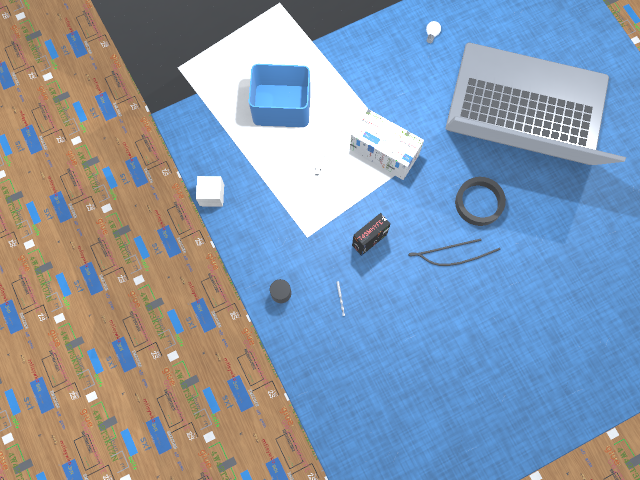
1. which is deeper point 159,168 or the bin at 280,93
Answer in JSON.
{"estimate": "point 159,168"}
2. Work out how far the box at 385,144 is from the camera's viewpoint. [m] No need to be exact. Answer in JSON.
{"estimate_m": 1.4}
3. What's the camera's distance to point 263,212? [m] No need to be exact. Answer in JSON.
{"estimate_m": 1.4}
